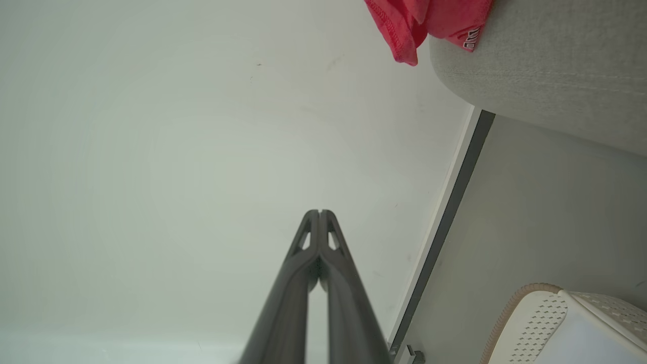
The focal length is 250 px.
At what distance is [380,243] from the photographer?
31.08 inches

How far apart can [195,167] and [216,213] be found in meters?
0.143

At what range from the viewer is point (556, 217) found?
0.461 metres

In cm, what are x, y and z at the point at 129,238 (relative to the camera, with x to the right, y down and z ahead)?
(-58.2, 11.2, 73.0)

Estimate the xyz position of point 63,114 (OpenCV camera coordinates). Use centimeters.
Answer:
(-61.5, -21.0, 55.7)

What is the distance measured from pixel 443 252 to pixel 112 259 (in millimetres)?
1064

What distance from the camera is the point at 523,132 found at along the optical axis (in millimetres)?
542

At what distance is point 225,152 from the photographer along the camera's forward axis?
0.627 metres

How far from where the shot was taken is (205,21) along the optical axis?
497 millimetres

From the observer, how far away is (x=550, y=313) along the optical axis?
376 millimetres

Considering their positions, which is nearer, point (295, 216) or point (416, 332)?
point (295, 216)

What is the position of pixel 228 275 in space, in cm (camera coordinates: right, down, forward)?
(-31.2, 24.4, 81.7)

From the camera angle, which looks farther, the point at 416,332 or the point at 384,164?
the point at 416,332

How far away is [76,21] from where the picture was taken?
47.6 centimetres

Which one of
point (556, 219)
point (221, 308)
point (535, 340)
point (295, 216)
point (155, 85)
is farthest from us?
point (221, 308)

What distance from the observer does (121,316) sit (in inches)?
34.71

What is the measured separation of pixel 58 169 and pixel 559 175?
116.5 cm

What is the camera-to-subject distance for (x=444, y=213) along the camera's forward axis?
0.736 meters

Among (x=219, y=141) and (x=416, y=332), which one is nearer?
(x=219, y=141)

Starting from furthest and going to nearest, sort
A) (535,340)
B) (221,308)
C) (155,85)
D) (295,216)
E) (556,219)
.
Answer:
(221,308) → (295,216) → (155,85) → (556,219) → (535,340)

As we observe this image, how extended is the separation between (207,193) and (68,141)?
0.351 meters

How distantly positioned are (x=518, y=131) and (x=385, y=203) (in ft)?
1.182

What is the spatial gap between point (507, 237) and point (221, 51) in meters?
0.776
